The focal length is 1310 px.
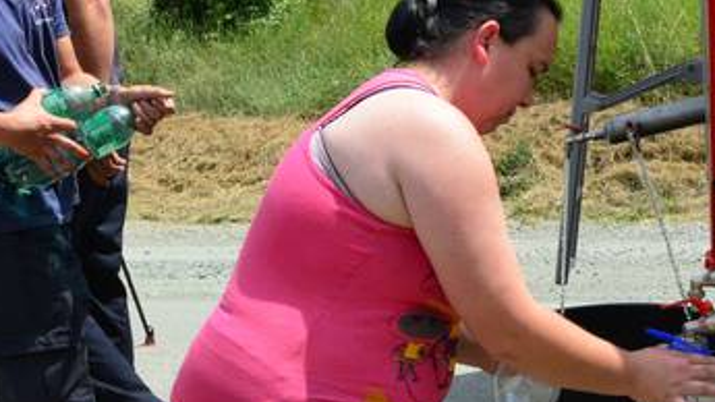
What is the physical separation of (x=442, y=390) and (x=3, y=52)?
63.2 inches

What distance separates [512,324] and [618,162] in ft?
28.1

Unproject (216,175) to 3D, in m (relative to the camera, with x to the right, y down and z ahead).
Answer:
(-1.29, -0.24, 12.13)

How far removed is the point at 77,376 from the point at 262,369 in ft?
4.50

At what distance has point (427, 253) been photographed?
2132 millimetres

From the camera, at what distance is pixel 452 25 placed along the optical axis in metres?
2.30

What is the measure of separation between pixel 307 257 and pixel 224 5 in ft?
48.2

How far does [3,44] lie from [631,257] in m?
5.49

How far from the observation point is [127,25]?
53.6 ft

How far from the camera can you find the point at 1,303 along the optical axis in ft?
10.9

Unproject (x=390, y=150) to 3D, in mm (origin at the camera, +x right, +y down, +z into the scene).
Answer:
(54, -82, 2120)

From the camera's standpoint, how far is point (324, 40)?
1472 centimetres

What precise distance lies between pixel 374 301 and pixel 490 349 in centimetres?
21

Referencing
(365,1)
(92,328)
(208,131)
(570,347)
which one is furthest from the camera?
(365,1)

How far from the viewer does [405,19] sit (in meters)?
2.36

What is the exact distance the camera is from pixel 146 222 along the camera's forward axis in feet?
35.7

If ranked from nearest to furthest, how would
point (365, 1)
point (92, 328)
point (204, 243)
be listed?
point (92, 328), point (204, 243), point (365, 1)

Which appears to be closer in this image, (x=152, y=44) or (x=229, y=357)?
(x=229, y=357)

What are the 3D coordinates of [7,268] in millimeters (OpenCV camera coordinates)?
(-875, 168, 3332)

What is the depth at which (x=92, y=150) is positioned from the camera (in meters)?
3.44

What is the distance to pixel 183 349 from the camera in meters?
6.59

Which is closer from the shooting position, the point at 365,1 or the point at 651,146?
the point at 651,146
